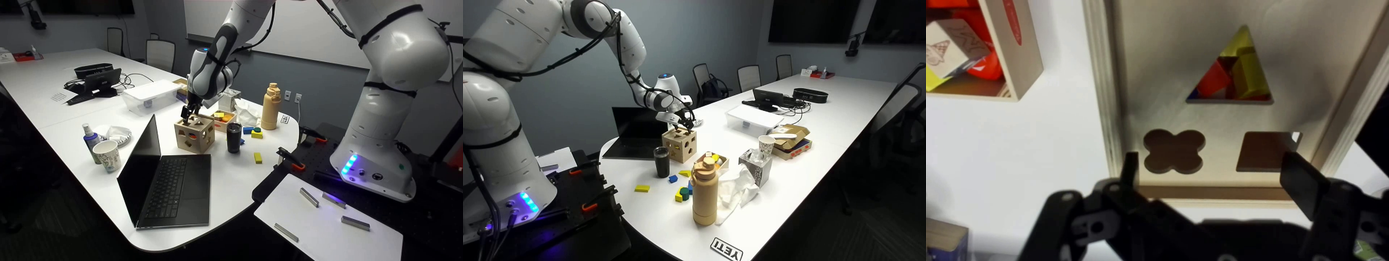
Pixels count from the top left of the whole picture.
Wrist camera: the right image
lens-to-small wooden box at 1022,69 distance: 213 mm
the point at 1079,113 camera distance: 292 mm
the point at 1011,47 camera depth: 195 mm
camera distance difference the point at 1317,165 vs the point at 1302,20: 46 mm
